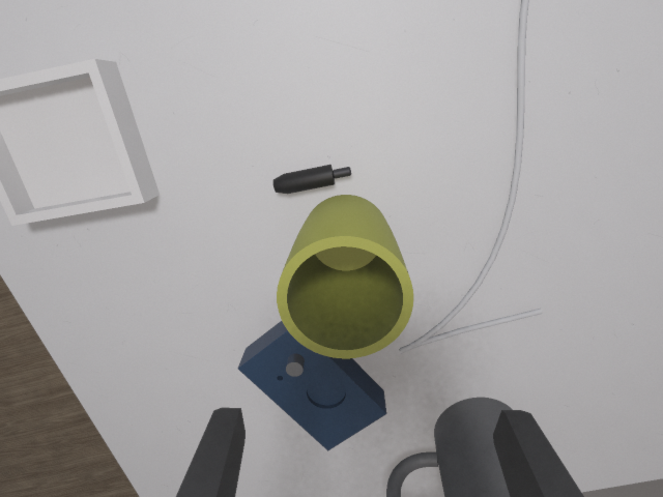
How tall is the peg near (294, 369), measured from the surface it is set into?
0.4 in
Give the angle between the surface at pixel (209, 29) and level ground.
0 degrees
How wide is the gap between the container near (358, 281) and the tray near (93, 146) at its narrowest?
3.6 in
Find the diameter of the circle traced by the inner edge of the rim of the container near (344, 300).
2.0 in
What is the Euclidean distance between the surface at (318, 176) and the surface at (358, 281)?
2.7 in
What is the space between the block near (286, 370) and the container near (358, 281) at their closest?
1.2 in
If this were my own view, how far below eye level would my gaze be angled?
69 degrees
